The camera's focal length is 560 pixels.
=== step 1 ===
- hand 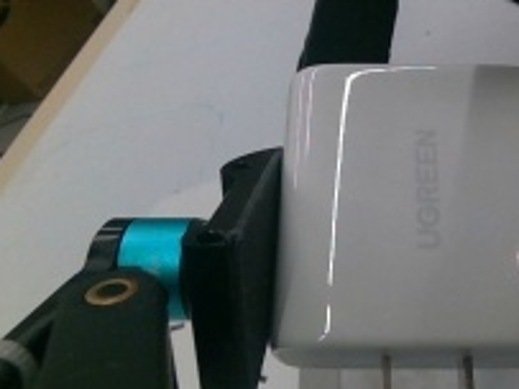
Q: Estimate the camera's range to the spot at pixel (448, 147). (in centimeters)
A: In camera coordinates, the spot at pixel (448, 147) has a depth of 8.1 centimetres.
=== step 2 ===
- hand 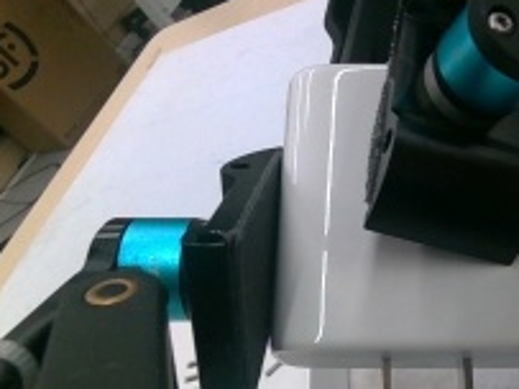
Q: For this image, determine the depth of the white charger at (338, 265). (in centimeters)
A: The distance between the lens and the white charger at (338, 265) is 7.9 centimetres.
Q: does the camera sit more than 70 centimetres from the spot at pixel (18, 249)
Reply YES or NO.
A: NO
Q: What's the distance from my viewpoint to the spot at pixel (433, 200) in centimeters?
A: The camera sees the spot at pixel (433, 200) at a depth of 8.7 centimetres.
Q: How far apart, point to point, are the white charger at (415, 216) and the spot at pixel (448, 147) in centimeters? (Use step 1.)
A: From the white charger at (415, 216) to the spot at pixel (448, 147) it is 1.3 centimetres.
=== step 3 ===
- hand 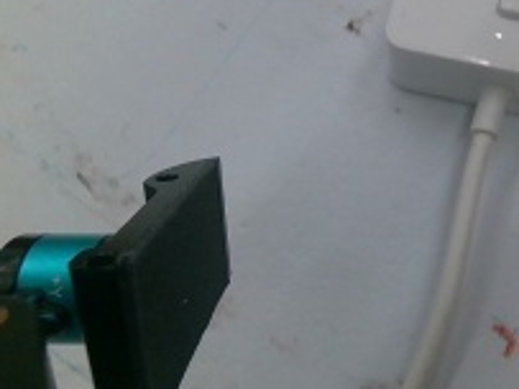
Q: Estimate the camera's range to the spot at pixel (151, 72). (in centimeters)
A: The scene depth at the spot at pixel (151, 72) is 25.1 centimetres.
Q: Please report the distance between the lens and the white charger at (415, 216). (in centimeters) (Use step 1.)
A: Along the camera's viewing axis, the white charger at (415, 216) is 7.7 centimetres out.
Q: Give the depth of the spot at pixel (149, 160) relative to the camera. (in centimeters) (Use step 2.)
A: The distance from the camera to the spot at pixel (149, 160) is 46.1 centimetres.
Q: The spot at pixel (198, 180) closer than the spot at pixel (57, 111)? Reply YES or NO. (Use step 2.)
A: YES
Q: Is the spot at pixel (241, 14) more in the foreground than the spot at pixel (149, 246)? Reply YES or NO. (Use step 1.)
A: NO
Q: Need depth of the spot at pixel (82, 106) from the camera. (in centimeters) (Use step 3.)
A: The distance between the camera and the spot at pixel (82, 106) comes out to 25.6 centimetres.
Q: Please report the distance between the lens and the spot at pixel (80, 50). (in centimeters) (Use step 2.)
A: The spot at pixel (80, 50) has a depth from the camera of 271.1 centimetres.
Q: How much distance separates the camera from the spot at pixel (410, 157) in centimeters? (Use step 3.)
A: The estimated depth of the spot at pixel (410, 157) from the camera is 20.5 centimetres.
